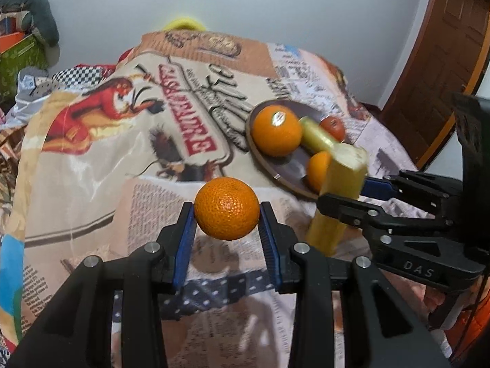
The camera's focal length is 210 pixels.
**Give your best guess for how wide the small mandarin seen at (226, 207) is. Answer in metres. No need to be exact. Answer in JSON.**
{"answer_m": 0.03}

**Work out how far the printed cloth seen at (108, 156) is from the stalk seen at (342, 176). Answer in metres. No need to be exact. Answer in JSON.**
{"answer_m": 0.24}

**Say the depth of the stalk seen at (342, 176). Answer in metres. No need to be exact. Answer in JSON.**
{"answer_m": 0.13}

